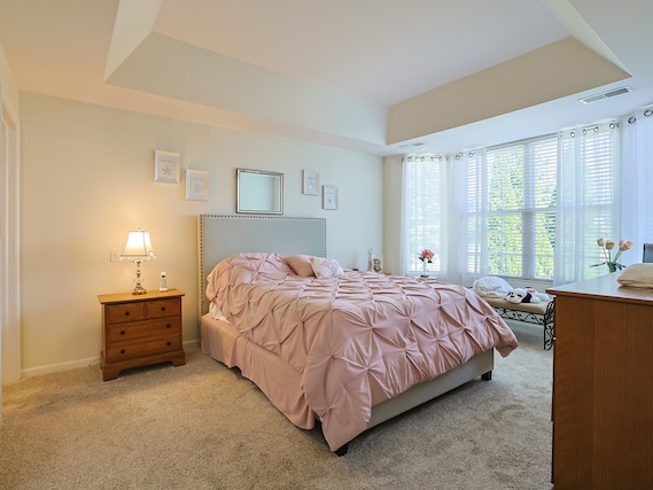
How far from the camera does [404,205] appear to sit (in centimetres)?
528

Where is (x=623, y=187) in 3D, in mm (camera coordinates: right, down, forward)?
(3134, -607, 3606)

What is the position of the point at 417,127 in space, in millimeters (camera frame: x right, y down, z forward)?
(1136, -1472, 4234)

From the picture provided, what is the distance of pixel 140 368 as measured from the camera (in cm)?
301

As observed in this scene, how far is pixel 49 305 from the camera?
2919mm

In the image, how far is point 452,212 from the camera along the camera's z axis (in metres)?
5.07

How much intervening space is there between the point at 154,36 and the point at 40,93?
1.13 metres

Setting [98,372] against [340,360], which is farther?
[98,372]

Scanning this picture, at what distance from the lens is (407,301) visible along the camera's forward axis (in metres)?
2.29

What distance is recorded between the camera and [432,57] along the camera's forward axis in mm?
3270

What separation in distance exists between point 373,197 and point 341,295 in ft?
10.5

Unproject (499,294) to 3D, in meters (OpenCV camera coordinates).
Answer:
(2.09, 0.59, 4.09)

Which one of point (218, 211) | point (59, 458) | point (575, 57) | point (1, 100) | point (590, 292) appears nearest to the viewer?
point (590, 292)

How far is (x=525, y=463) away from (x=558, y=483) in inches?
18.0

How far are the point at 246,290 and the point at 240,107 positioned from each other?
1846 millimetres

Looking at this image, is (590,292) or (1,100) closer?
(590,292)

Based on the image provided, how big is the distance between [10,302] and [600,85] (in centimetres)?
522

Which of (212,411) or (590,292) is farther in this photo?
(212,411)

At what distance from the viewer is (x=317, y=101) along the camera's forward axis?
12.8 ft

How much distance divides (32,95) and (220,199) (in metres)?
1.81

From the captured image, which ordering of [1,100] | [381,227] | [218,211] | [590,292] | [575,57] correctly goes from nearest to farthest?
1. [590,292]
2. [1,100]
3. [575,57]
4. [218,211]
5. [381,227]

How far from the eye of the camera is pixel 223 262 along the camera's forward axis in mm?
3441

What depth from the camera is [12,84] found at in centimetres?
251
